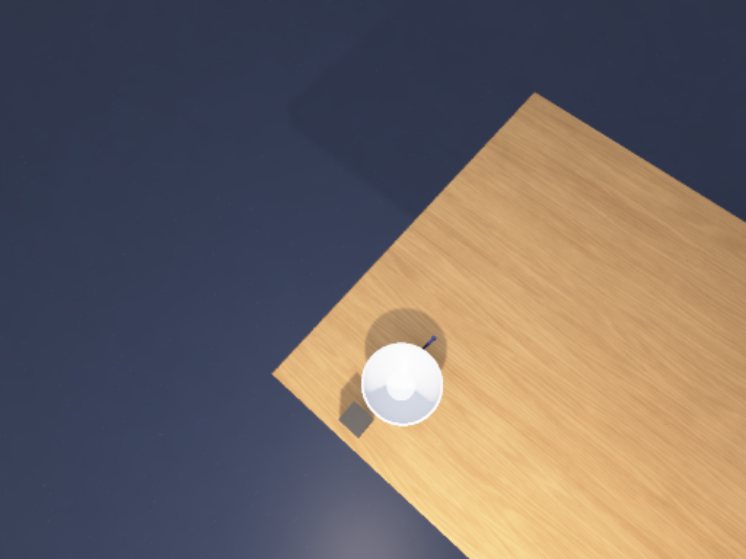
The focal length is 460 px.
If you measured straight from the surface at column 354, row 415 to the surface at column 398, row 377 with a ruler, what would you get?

~0.093 metres

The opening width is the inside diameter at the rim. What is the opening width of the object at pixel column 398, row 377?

~0.115 metres

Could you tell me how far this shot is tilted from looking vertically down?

~20 deg

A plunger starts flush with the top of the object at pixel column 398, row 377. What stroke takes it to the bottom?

~0.035 metres

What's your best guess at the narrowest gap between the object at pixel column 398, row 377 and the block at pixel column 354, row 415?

~0.007 metres

